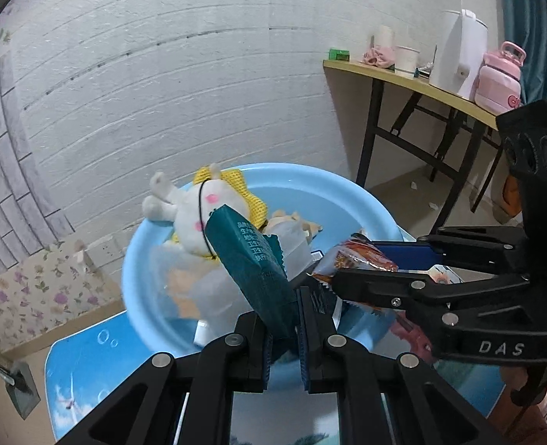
From the viewpoint of this photo, the blue basin at pixel (344, 193) is 25.5 cm away.
From the viewpoint of this photo, point (262, 195) is 29.6 cm away.
From the viewpoint of this photo, point (394, 350) is 19.7 cm away.
From the viewpoint of this photo, point (323, 357) is 6.9 cm away.
From the viewpoint of this photo, point (312, 324) is 8.4 cm away.
